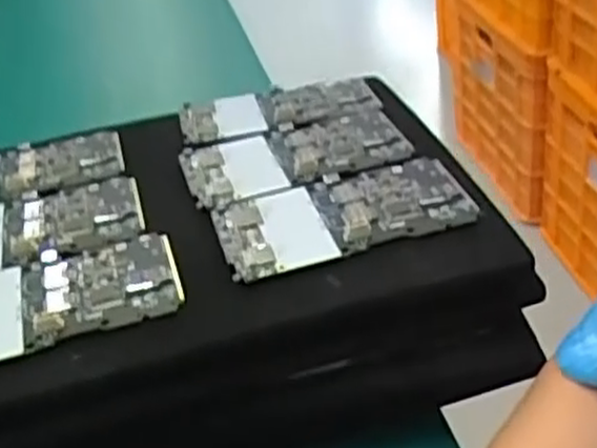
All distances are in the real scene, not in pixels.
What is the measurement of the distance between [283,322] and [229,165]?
0.128 meters

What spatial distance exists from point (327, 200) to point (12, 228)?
0.563 ft

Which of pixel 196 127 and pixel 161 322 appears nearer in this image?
pixel 161 322

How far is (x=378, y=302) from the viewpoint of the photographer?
37.1 centimetres

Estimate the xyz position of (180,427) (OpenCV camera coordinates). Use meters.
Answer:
(-0.056, 0.097, 0.378)

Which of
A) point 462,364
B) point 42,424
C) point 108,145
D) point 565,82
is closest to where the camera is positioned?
point 42,424

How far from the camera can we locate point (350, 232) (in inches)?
15.82

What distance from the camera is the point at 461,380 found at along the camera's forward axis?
0.405 meters

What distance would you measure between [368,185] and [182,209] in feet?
0.336

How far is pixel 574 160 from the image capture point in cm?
145.4

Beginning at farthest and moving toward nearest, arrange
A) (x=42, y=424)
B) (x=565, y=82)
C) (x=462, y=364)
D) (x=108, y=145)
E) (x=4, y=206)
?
(x=565, y=82), (x=108, y=145), (x=4, y=206), (x=462, y=364), (x=42, y=424)

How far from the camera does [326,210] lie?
0.422 meters

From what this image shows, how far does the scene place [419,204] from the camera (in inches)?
16.54

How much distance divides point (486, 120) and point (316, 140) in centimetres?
143.6

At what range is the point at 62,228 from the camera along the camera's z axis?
43.0 cm

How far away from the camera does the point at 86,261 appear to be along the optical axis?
0.405 meters

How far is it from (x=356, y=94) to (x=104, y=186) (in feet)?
0.596

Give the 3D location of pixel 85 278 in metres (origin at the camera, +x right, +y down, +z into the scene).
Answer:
(-0.106, 0.027, 0.397)

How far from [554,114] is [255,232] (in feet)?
4.189

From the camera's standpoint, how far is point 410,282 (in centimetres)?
37.4

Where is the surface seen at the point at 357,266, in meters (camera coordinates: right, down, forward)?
(0.029, 0.021, 0.390)

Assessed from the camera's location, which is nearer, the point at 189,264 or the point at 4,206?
the point at 189,264
